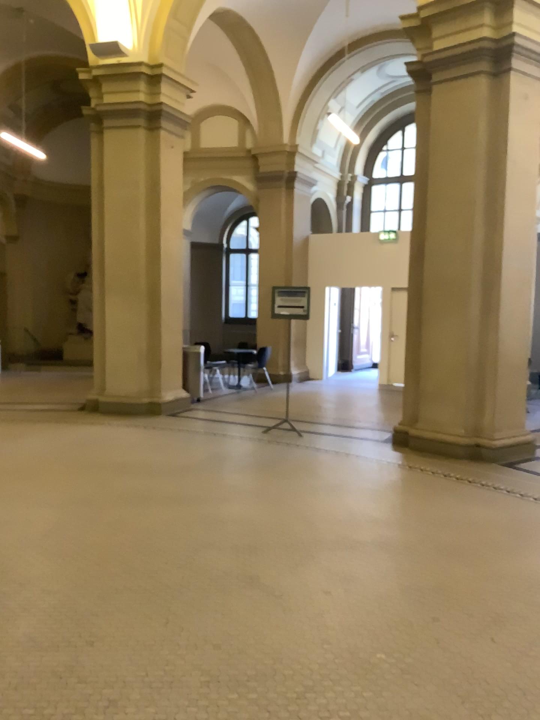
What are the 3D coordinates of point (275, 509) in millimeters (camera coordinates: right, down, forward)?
(51, 1194, 4602)

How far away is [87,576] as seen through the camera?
3432mm

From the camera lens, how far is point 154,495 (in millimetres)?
4816

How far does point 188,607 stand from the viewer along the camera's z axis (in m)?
3.12

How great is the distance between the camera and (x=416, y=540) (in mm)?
4078

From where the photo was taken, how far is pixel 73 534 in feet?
13.2

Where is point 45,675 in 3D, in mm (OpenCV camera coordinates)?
(-940, 1356, 2541)

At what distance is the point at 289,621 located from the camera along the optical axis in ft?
9.86

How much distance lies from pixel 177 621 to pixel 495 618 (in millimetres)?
1605

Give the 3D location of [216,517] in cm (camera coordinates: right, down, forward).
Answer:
(-38, 120, 439)

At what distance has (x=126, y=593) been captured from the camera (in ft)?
10.7

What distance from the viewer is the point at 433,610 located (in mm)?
3154

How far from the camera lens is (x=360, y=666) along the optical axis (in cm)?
265

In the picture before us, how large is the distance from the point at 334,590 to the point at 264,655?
2.38 ft
